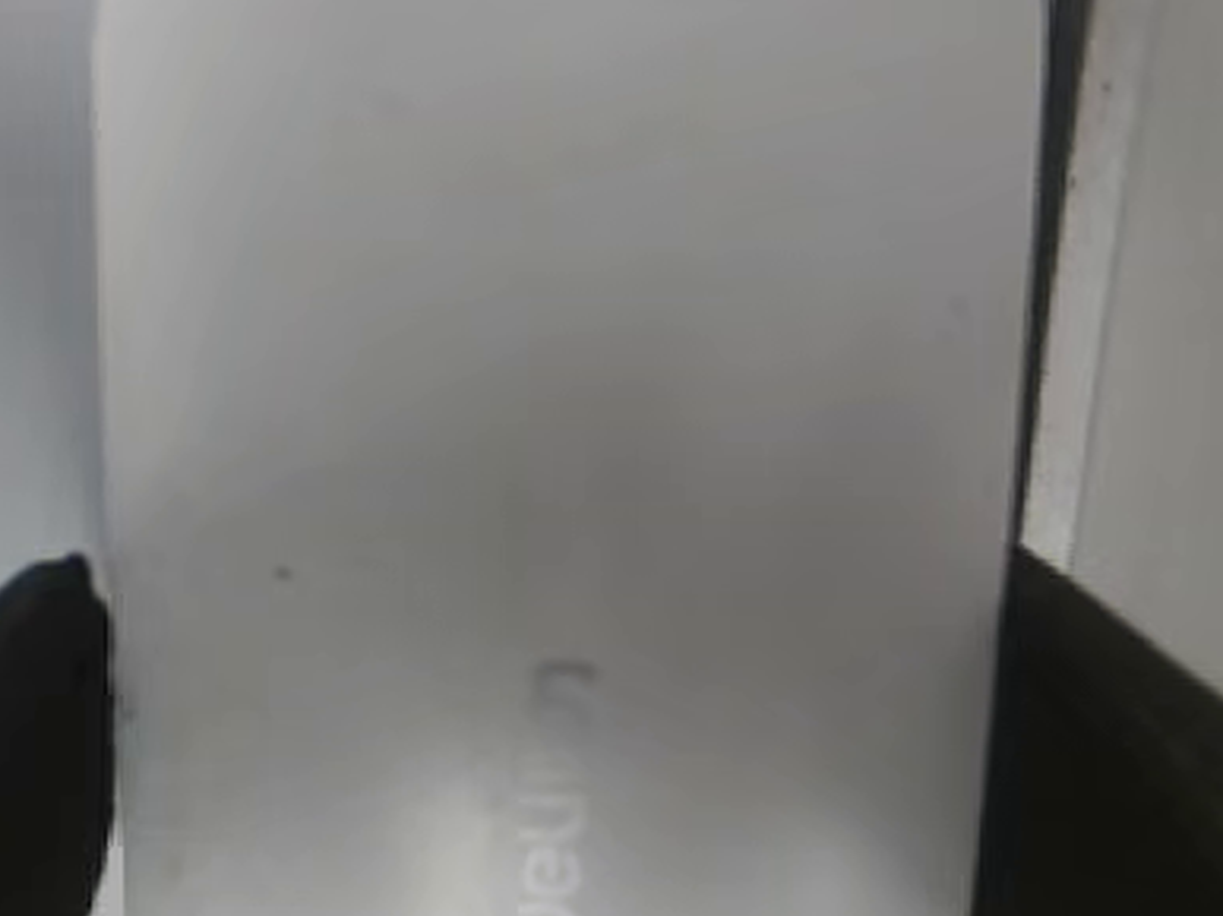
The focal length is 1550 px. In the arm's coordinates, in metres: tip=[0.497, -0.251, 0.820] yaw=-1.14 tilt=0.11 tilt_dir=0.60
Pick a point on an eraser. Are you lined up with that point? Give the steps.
Eraser: at (545, 491)
Spot straight below the gripper: (520, 658)
Offset right in the image: about 0.002 m
Offset up in the image: about 0.020 m
Image right, in the arm's axes = (cos(yaw), sin(yaw)) = (cos(-1.14), sin(-1.14)) = (0.418, -0.909)
Image up, in the arm's axes = (-sin(yaw), cos(yaw)) = (0.909, 0.418)
Move = offset right * image right + offset up * image up = 0.002 * (0.418, -0.909) + 0.020 * (0.909, 0.418) = (0.019, 0.007) m
Goal = tip + move = (0.497, -0.251) + (0.019, 0.007) = (0.516, -0.244) m
Length of the move = sqrt(0.019^2 + 0.007^2) = 0.02025 m
Lined up (within 0.02 m)? 0.02025 >= 0.02, so no
